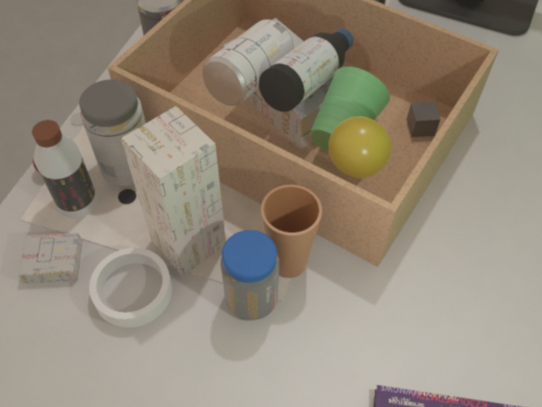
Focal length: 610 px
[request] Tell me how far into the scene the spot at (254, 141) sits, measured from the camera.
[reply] 70.4 cm.
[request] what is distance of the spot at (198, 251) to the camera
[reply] 72.6 cm.
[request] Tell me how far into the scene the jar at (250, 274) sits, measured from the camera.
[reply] 62.1 cm.
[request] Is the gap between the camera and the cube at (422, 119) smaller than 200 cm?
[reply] Yes.
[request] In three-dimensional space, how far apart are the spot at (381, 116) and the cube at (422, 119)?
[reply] 6.8 cm.
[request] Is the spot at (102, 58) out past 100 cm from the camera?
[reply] Yes.
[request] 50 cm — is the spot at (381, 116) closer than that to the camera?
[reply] No.
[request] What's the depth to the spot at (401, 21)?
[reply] 83.7 cm.
